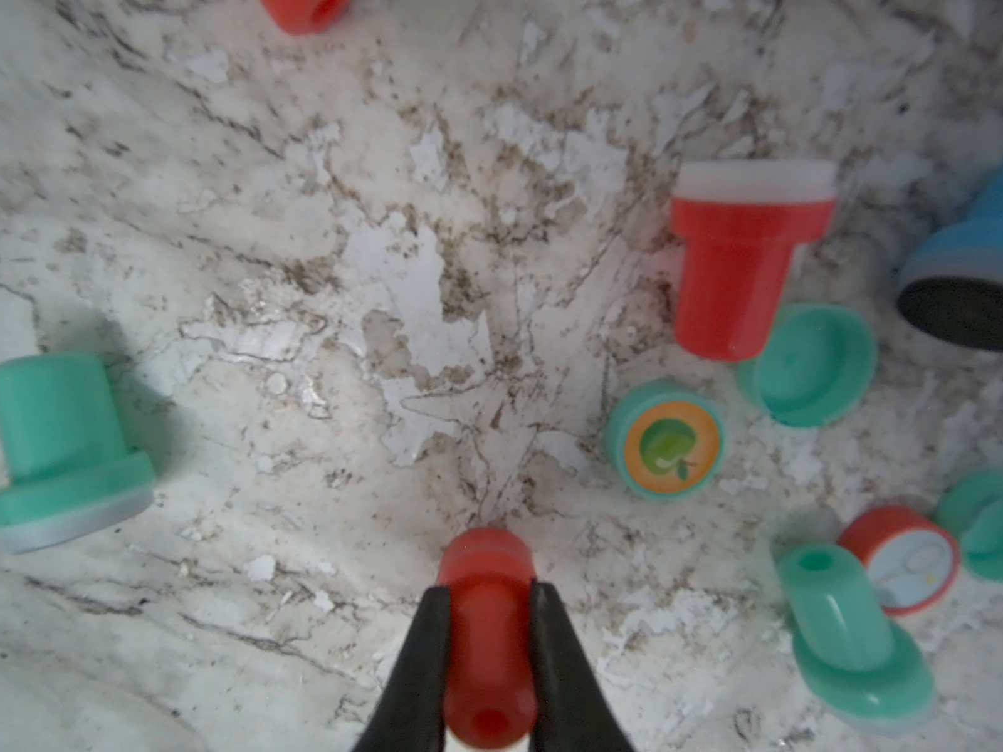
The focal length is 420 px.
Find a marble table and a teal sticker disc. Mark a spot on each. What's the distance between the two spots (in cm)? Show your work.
Marble table: pixel (330, 259), depth: about 9.3 cm
Teal sticker disc: pixel (666, 450), depth: about 9.8 cm
Difference in the image plane: about 8.6 cm
Depth difference = 9.8 - 9.3 = 0.5 cm
Distance = sqrt(difference in the image plane^2 + depth difference^2) = sqrt(8.6^2 + 0.5^2) = 8.6 cm
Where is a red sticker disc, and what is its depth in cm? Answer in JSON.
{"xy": [899, 560], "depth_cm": 10.8}
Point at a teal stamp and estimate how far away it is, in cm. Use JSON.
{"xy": [63, 450], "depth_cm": 8.4}
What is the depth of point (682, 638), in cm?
12.2
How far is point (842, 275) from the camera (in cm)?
9.6
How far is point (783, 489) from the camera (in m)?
0.110
